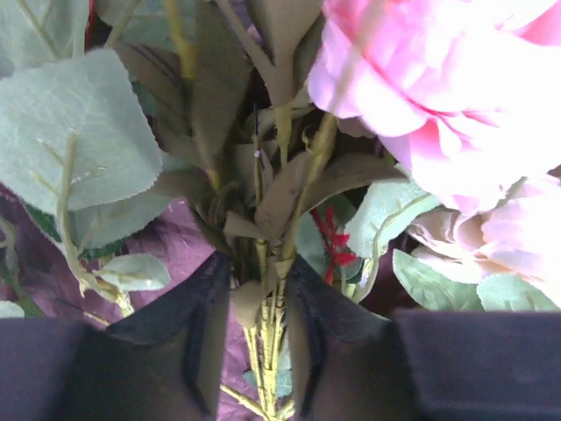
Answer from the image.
<question>The spot at <165, 131> closer than 2 in to the lens?</question>
<answer>no</answer>
<question>Say how far the spot at <194, 167> is from the spot at <450, 34>.</question>
<answer>approx. 2.9 in</answer>
<question>the camera and the spot at <557, 351> less than 3 in apart?</question>
<answer>yes</answer>
<question>Let me know the depth of the spot at <520, 160>.</question>
<answer>approx. 3.1 in</answer>
<question>Tell me if the spot at <450, 34> is beyond 6 in from the camera.</question>
<answer>no</answer>
<question>Estimate the true distance between the spot at <165, 131> and the spot at <557, 351>.</question>
<answer>approx. 3.8 in</answer>
